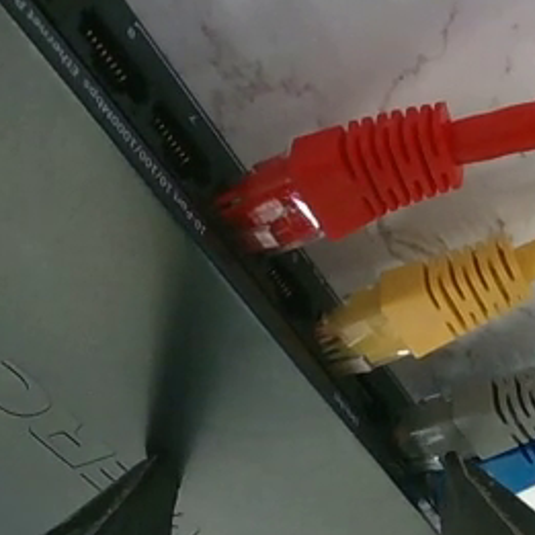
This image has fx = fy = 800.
the red plug @ (x=341, y=179) longest dimension - 3 cm
depth at the red plug @ (x=341, y=179) - 11 cm
